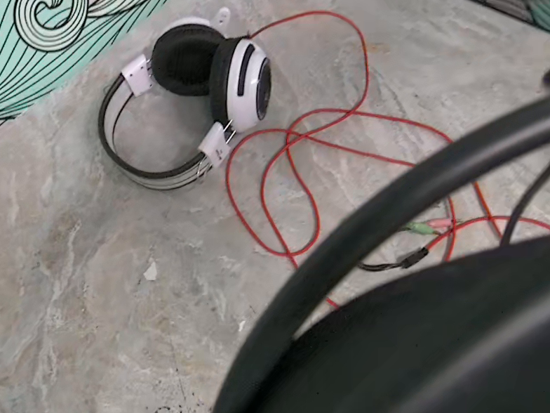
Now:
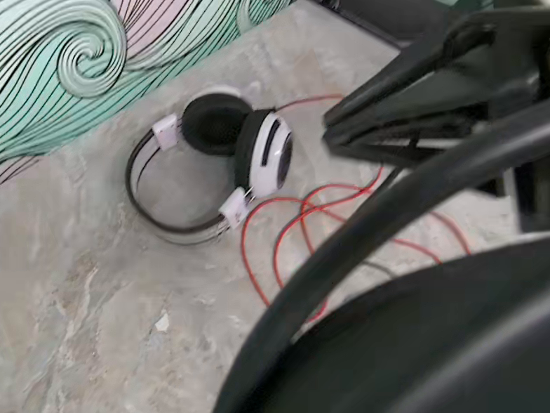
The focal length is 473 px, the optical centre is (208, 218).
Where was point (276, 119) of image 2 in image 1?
[248, 44]
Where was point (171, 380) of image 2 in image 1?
[164, 327]
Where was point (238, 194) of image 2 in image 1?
[216, 130]
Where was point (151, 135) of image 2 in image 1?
[122, 81]
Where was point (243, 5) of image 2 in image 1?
out of view
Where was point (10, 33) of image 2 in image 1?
out of view
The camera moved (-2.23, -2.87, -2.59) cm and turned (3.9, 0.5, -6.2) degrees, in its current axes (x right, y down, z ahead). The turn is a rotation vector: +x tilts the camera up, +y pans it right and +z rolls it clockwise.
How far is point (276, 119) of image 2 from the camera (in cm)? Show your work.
In image 1: (248, 44)
Lens distortion: small, but non-square pixels can throw off triangulation
Depth by eye: about 56.6 cm
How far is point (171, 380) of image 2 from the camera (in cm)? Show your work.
In image 1: (164, 327)
Lens distortion: small, but non-square pixels can throw off triangulation
Depth by eye: about 49.6 cm
